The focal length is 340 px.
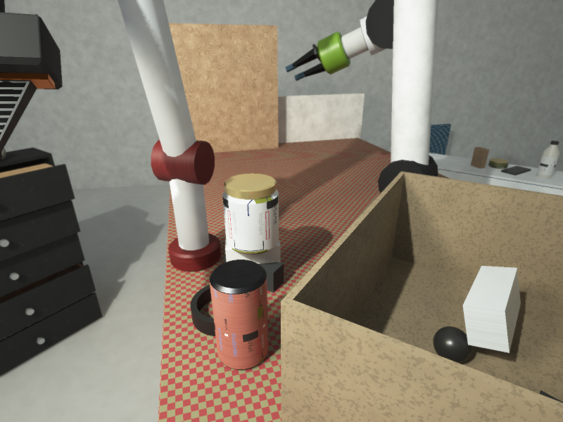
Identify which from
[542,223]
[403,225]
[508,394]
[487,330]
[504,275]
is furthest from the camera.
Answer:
[403,225]

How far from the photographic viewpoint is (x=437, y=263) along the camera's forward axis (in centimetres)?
60.4

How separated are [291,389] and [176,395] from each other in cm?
15.8

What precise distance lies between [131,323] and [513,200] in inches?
62.91

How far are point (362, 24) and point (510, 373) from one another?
67.8 centimetres

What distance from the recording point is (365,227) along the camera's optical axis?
43.0 cm

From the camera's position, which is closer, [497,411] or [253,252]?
[497,411]

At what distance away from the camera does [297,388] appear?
30.4 cm

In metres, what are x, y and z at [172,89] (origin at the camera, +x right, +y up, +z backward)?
(-0.154, 0.171, -0.479)

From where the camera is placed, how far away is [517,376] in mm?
404

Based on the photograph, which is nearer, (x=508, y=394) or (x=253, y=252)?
(x=508, y=394)

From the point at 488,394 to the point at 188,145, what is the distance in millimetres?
475

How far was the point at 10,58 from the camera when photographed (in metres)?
0.27

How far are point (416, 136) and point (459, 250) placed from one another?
249 millimetres

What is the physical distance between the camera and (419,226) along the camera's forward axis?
598 millimetres

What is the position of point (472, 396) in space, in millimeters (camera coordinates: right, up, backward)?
(120, -117, -214)

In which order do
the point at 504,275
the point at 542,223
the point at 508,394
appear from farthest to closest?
the point at 542,223 > the point at 504,275 > the point at 508,394

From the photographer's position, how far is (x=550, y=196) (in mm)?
483

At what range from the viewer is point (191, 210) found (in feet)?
1.90

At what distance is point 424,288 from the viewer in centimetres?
56.0

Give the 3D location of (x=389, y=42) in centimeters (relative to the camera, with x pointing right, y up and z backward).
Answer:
(22.2, 34.6, -69.8)

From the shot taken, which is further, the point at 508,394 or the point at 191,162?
the point at 191,162

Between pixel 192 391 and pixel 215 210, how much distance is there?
51.1 centimetres
